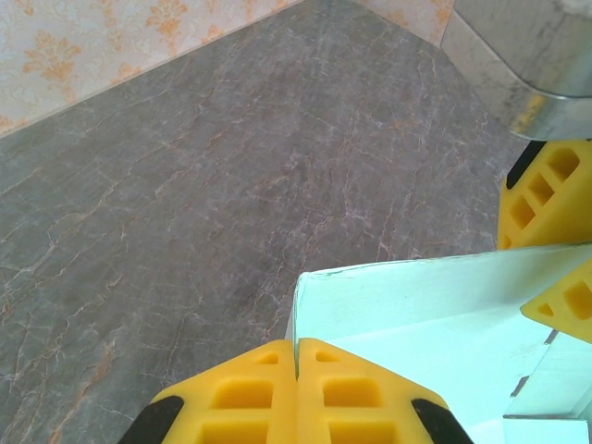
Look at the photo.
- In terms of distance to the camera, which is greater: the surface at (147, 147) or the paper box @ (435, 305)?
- The surface at (147, 147), I'd say.
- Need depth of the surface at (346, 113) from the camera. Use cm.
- The depth is 44.0 cm.
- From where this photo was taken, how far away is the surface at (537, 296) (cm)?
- Depth: 13.0 cm.
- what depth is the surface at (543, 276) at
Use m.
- Depth: 0.136 m.
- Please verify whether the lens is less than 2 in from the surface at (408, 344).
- No.
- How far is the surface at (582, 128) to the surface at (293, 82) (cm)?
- About 43.1 cm apart.
